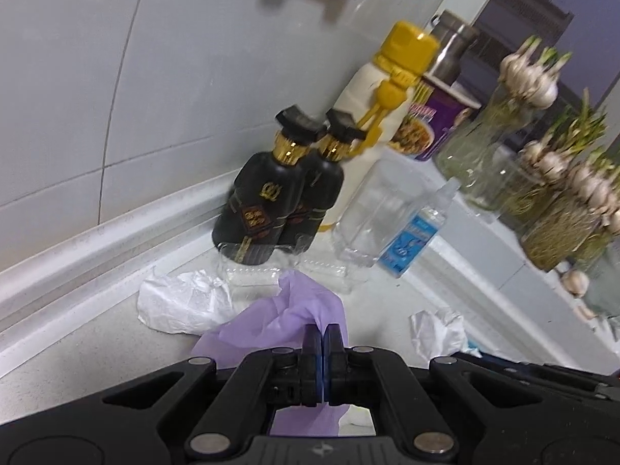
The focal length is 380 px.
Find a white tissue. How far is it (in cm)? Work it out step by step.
Position in the image: (192, 301)
Opposite edges: (182, 273), (188, 333)
Size in pixels = √((188 - 182)² + (333 - 273)²) = 60 px
True size ≈ 4.2 cm
Depth = focal length · true size / size in pixels = 380 · 4.2 / 60 = 26.6 cm
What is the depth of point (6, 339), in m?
0.171
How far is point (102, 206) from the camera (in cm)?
21.1
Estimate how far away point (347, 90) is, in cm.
33.1
